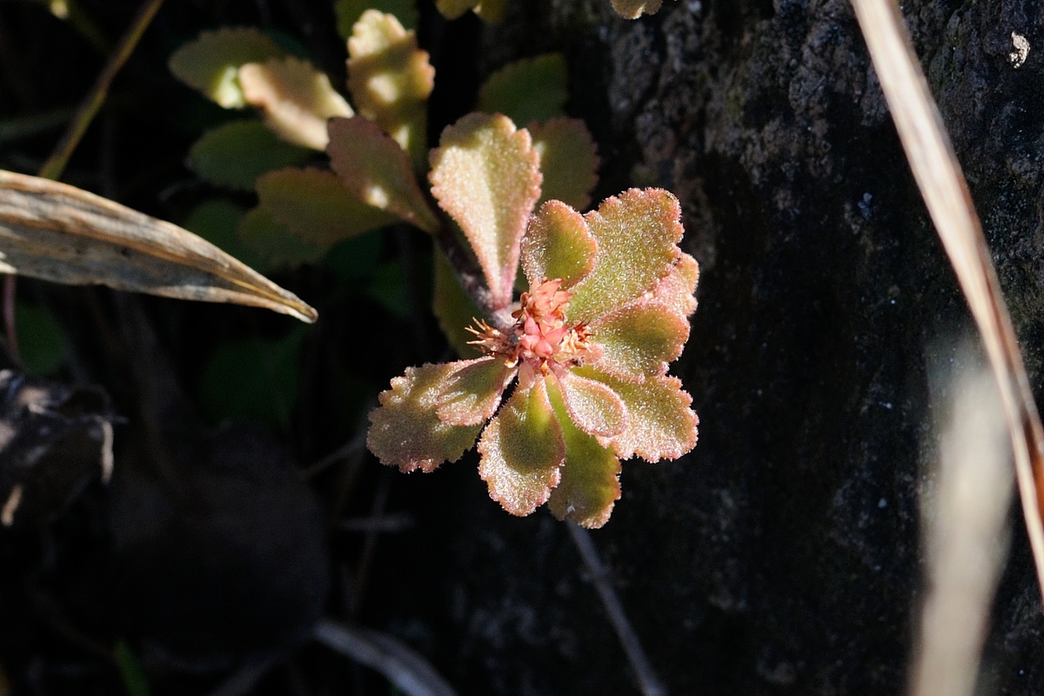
The green leaf in background at pixel (317, 205) width? Tell me briefly. Answer: Roughly 9 millimeters.
The rosette of fleshy leaves width? Tell me briefly. Answer: Roughly 40 millimeters.
The pink-edged leaf at pixel (489, 191) width? Tell me briefly. Answer: Roughly 12 millimeters.
Compare the depth of the rosette of fleshy leaves and the green leaf in background at pixel (317, 205). Which is farther? Answer in a sentence. Answer: It would be the green leaf in background.
How long do you think the pink-edged leaf at pixel (489, 191) is? Answer in a sentence. Answer: That's around 22 millimeters.
Camera distance of the pink-edged leaf at pixel (489, 191)? Tell me briefly. Answer: Close to 167 millimeters.
